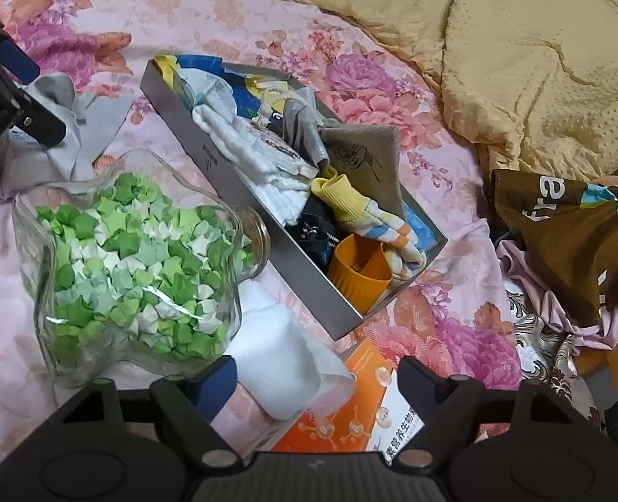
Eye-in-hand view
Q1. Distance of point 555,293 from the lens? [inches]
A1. 14.9 in

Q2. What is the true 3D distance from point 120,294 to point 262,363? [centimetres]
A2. 9.1 cm

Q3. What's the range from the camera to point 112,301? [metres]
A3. 0.135 m

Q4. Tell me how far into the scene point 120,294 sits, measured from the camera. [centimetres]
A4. 14.1 cm

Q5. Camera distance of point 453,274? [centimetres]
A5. 38.0 cm

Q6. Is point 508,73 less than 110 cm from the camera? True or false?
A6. True

